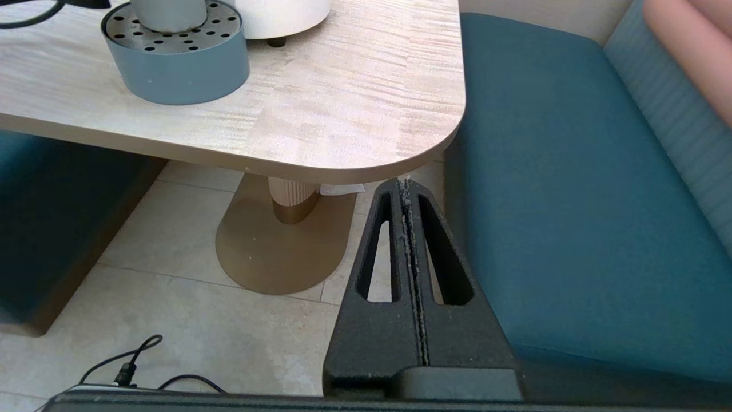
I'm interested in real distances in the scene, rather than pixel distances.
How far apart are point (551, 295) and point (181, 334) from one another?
845mm

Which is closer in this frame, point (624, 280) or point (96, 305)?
point (624, 280)

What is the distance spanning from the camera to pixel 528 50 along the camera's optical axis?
45.89 inches

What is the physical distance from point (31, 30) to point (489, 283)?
702 mm

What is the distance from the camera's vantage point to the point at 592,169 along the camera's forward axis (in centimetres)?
84.0

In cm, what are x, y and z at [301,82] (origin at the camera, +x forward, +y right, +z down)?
(38.9, -6.8, -12.9)

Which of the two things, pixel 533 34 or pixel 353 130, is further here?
pixel 533 34

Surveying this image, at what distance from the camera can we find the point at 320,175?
1.043 ft

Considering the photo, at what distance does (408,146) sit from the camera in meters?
0.341

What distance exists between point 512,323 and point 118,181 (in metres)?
1.028

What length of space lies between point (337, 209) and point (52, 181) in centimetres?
72.0

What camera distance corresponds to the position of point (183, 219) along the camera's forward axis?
44.16 inches

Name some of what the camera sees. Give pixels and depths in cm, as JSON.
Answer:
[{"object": "bench seat", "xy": [572, 201], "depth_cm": 76.6}]

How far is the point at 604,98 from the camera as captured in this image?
1.037 m

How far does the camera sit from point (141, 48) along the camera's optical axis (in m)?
0.312

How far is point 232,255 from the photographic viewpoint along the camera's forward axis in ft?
3.499

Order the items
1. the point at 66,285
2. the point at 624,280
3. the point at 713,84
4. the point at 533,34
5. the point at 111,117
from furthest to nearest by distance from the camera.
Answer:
the point at 533,34 → the point at 66,285 → the point at 713,84 → the point at 624,280 → the point at 111,117

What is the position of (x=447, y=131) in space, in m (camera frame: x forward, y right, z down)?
(0.363, 0.080, -0.072)
